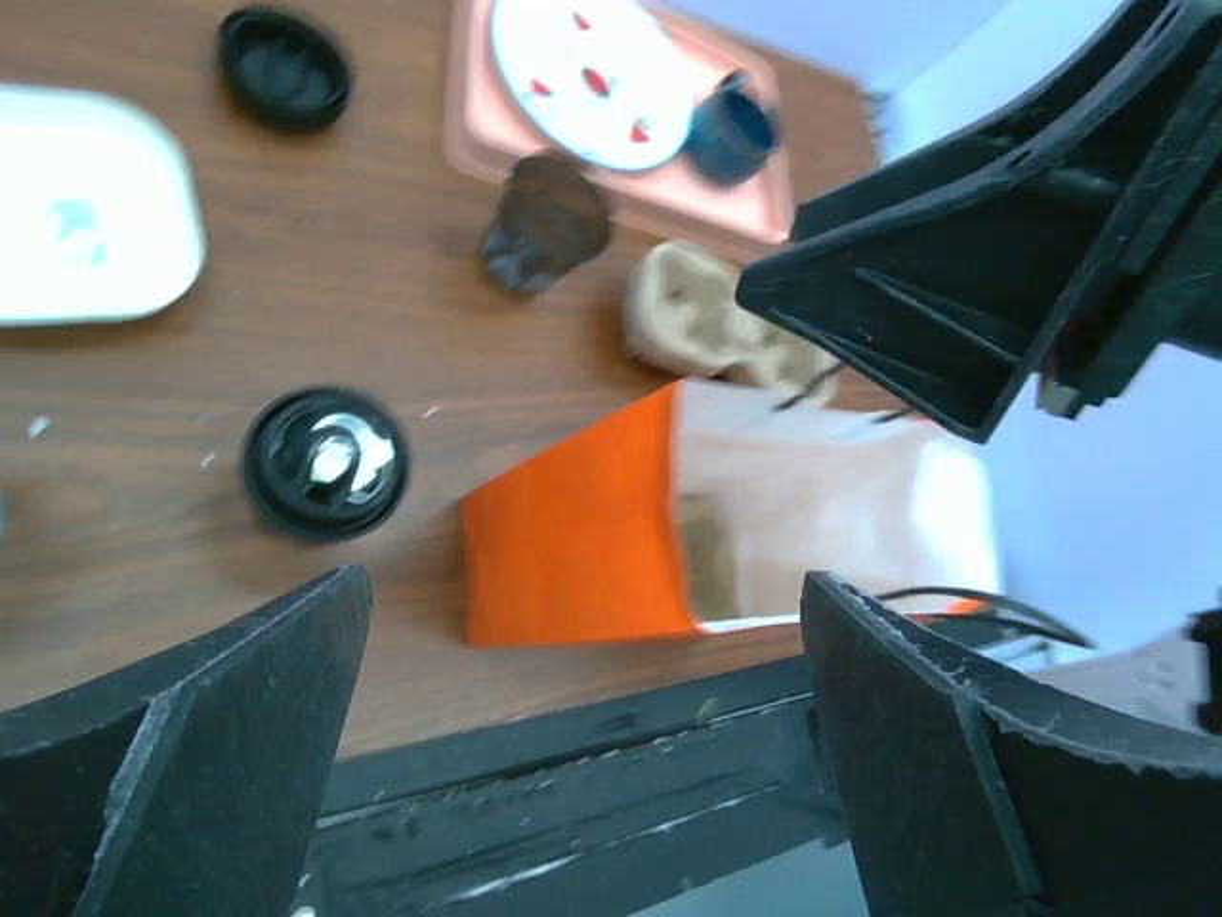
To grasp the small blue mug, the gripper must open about 8.2 cm.
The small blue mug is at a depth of 73.7 cm.
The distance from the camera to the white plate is 68.3 cm.
